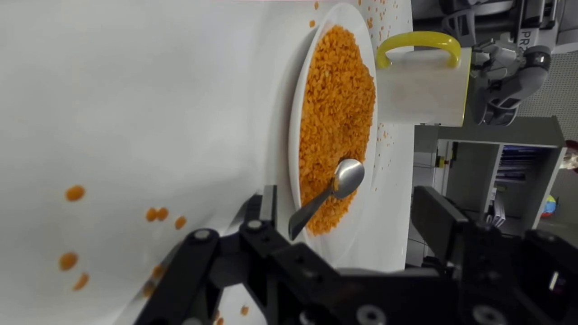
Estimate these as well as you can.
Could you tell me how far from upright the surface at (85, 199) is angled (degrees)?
90 degrees

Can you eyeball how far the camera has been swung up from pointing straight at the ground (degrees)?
63 degrees

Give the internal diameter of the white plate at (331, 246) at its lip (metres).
0.18 m

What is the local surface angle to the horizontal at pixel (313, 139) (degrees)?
11 degrees

